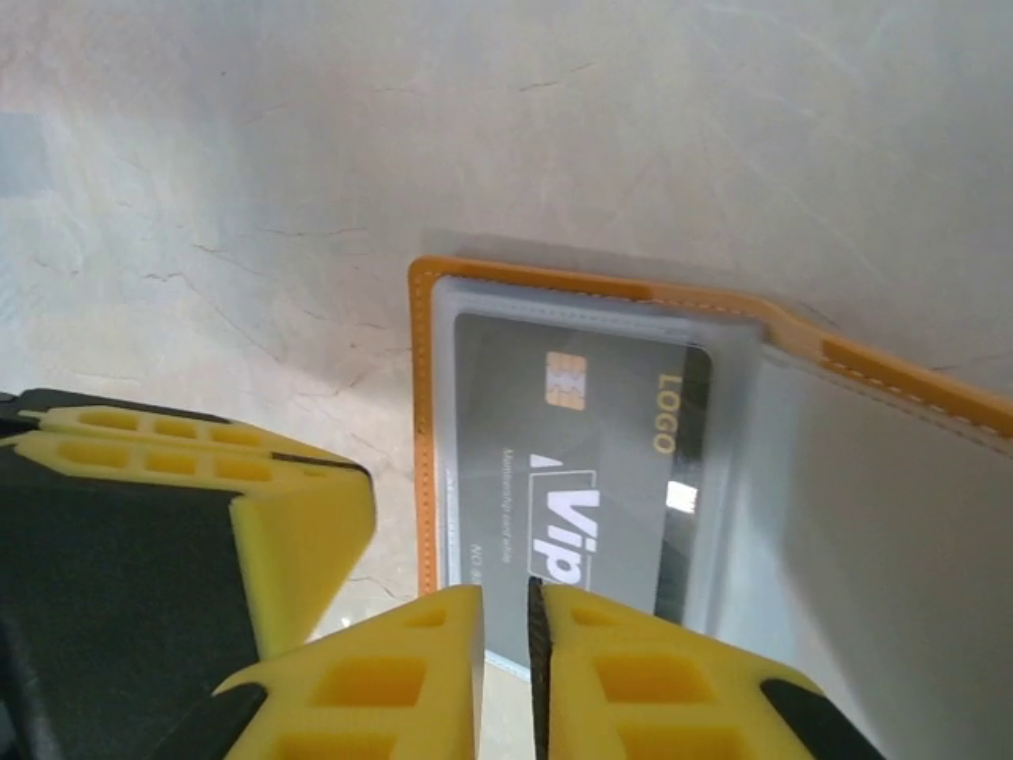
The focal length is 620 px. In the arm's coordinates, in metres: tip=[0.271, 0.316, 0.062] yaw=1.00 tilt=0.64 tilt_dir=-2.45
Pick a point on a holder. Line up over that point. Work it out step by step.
Holder: at (424, 412)
Spot straight below the gripper: (619, 515)
Offset right in the picture ≈ -0.055 m
Offset up in the picture ≈ 0.010 m
Picture right, in the arm's axes = (cos(yaw), sin(yaw)) = (cos(1.00), sin(1.00)) = (0.540, 0.841)
Picture up, in the arm's axes = (-sin(yaw), cos(yaw)) = (-0.841, 0.540)
Move = offset right × picture right + offset up × picture up = -0.055 × (0.540, 0.841) + 0.010 × (-0.841, 0.540) = (-0.038, -0.041) m
New position = tip + move = (0.271, 0.316) + (-0.038, -0.041) = (0.233, 0.275) m
Distance to move = √((-0.038)² + (-0.041)²) = 0.056 m
Lined up already (within 0.02 m)? 0.056 ≥ 0.02, so no
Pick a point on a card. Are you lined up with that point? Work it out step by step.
Card: at (584, 459)
Spot straight below the gripper: (619, 515)
Offset right in the picture ≈ -0.008 m
Offset up in the picture ≈ 0.010 m
Picture right, in the arm's axes = (cos(yaw), sin(yaw)) = (cos(1.00), sin(1.00)) = (0.540, 0.841)
Picture up, in the arm's axes = (-sin(yaw), cos(yaw)) = (-0.841, 0.540)
Move = offset right × picture right + offset up × picture up = -0.008 × (0.540, 0.841) + 0.010 × (-0.841, 0.540) = (-0.013, -0.001) m
New position = tip + move = (0.271, 0.316) + (-0.013, -0.001) = (0.258, 0.315) m
Distance to move = √((-0.013)² + (-0.001)²) = 0.013 m
Lined up (within 0.02 m)? 0.013 < 0.02, so yes
